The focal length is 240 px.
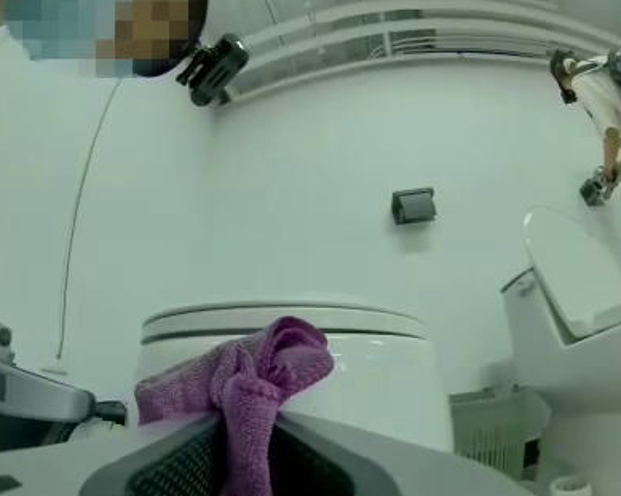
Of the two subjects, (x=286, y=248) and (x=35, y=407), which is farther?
(x=286, y=248)

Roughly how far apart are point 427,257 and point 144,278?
1185 millimetres

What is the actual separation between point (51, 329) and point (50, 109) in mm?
793

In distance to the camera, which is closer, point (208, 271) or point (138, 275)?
point (138, 275)

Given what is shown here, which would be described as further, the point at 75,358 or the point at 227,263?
the point at 227,263

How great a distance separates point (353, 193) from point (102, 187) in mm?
1126

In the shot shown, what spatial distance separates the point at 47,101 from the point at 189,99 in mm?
1178

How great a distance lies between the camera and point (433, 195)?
41.34 inches

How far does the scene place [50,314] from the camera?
1.360 ft

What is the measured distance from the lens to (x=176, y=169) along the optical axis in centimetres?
122.9

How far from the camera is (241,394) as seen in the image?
8.2cm

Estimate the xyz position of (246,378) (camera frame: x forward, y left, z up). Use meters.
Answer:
(0.087, 0.024, -0.054)

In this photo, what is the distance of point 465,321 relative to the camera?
862mm

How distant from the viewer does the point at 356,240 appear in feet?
3.646

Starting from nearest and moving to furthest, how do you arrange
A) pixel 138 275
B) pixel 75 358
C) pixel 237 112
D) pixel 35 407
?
1. pixel 35 407
2. pixel 75 358
3. pixel 138 275
4. pixel 237 112

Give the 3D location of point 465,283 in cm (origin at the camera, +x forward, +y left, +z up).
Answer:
(93.2, -62.1, -11.9)

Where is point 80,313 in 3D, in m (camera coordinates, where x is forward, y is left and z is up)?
(0.520, 0.716, -0.188)

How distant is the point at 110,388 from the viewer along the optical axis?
546 mm

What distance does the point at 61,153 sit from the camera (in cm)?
54.4

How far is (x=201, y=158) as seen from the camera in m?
1.554

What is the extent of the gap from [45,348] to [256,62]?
7.349 ft

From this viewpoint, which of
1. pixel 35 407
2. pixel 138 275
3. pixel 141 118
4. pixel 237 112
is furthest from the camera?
pixel 237 112

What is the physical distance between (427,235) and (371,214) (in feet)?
0.861
